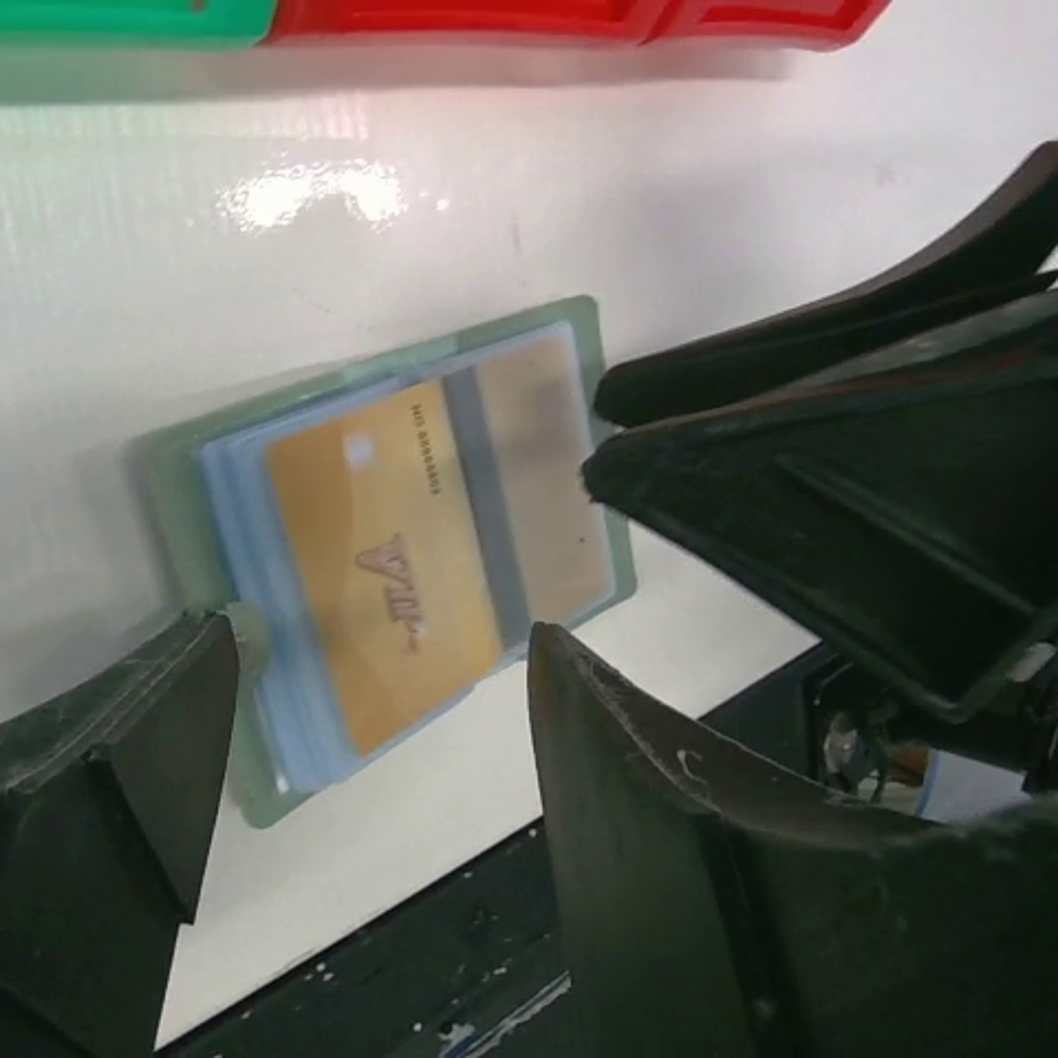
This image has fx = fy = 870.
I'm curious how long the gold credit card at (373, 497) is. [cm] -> Roughly 8.5 cm at its longest.
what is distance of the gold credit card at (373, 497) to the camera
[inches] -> Somewhere near 8.8 in.
